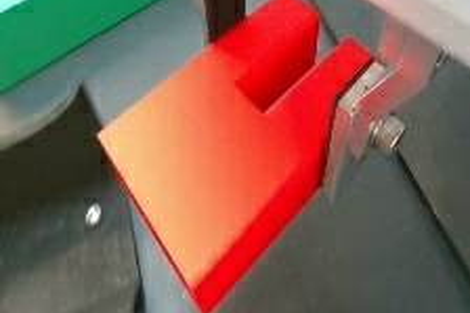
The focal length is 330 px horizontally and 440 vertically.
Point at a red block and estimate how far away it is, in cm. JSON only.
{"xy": [223, 156], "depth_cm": 12.4}
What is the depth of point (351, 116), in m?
0.109
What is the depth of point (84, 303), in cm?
20.7
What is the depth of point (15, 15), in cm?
27.0
